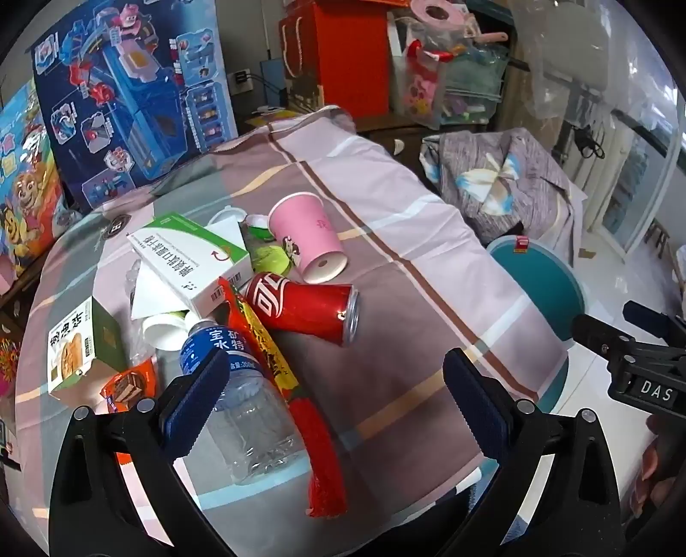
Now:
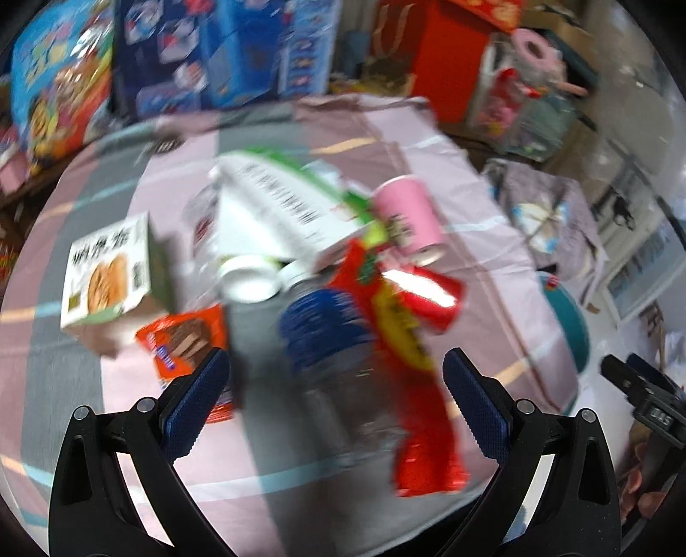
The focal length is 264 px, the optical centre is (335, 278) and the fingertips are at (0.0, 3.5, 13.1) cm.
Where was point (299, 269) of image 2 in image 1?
[194, 316]
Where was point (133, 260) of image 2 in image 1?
[85, 336]
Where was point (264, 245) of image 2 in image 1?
[166, 303]
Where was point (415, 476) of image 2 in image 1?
[314, 496]
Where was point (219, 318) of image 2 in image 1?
[152, 369]
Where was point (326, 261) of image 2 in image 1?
[211, 303]
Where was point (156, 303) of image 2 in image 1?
[104, 365]
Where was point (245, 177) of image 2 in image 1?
[144, 248]
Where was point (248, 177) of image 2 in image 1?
[146, 247]
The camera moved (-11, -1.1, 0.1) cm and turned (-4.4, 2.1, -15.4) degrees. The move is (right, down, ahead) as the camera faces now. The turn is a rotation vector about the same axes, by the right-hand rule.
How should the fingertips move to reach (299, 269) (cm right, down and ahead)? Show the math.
Same point in image 1: (194, 316)
Lens distortion: too large to triangulate
Depth ~ 20.7 cm
Right of the camera = (x - centre x) * depth / focal length = (299 - 335) * 20.7 / 264 = -2.8 cm
Down from the camera = (y - centre y) * depth / focal length = (269 - 278) * 20.7 / 264 = -0.7 cm
Offset = (right, down, depth) - fingertips = (-2.8, -0.7, 20.7) - (0.0, 3.5, 13.1) = (-2.8, -4.2, 7.6) cm
Between the fingers? no
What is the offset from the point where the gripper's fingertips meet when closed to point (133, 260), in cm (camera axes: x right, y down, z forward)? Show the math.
Same point in image 1: (85, 336)
Lens distortion: too large to triangulate
Depth ~ 16.6 cm
Right of the camera ~ -16.1 cm
Down from the camera ~ -1.5 cm
Offset = (right, down, depth) - fingertips = (-16.1, -1.5, 16.6) - (0.0, 3.5, 13.1) = (-16.1, -5.0, 3.5) cm
Between the fingers? no
